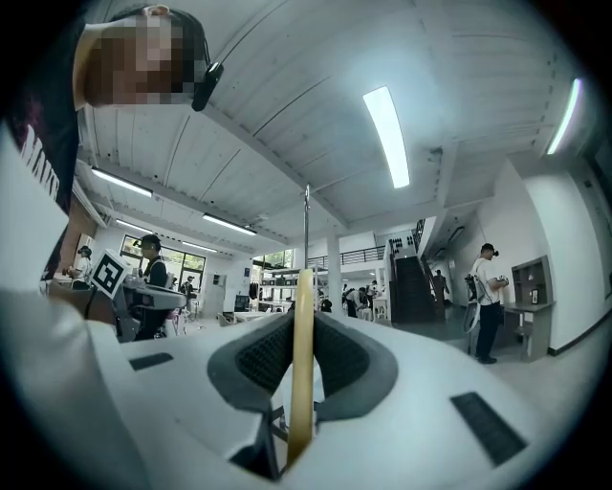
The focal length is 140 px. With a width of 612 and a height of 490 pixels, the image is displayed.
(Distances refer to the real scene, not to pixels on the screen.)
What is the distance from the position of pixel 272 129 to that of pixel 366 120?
986 mm

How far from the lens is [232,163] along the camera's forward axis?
5.517 ft

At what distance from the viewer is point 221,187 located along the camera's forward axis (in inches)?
83.24

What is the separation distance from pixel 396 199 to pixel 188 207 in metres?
3.874

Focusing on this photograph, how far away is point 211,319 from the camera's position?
4471 millimetres

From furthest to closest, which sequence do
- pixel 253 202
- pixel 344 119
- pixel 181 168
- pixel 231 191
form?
pixel 253 202, pixel 231 191, pixel 181 168, pixel 344 119

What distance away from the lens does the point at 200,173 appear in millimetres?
1788

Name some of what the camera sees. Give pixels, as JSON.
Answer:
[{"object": "hanger", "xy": [301, 363]}]

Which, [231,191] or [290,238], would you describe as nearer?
[231,191]

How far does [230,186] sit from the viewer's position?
2.110 m

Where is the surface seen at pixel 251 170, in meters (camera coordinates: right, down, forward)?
(-0.758, -1.010, 1.841)

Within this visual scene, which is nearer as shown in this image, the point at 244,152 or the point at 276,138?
the point at 276,138

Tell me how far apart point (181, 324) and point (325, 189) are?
3913mm

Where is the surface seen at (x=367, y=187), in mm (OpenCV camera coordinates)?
(981, -883, 2112)

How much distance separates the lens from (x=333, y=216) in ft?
8.713

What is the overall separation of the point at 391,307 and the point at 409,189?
327.9 cm

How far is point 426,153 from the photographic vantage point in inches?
53.36

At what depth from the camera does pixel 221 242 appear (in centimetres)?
433.9
